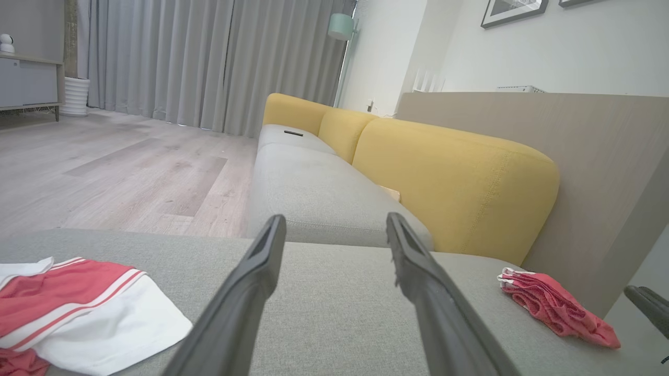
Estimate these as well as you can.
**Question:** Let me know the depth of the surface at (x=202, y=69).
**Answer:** 3.172 m

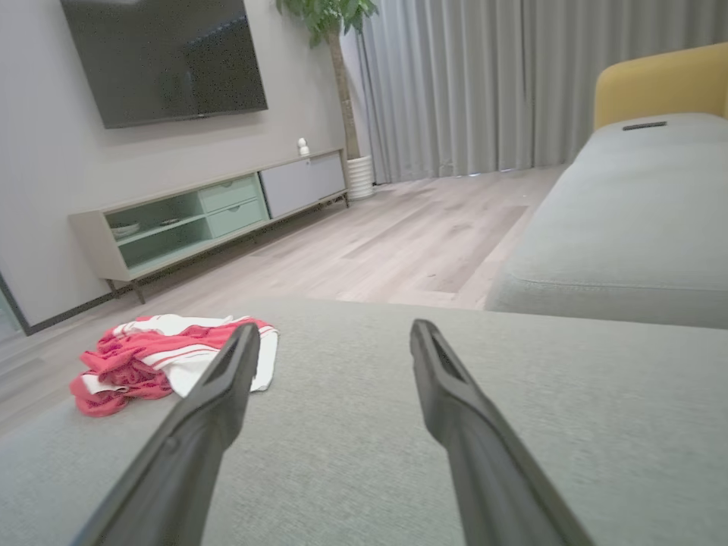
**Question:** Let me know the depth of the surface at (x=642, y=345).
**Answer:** 0.319 m

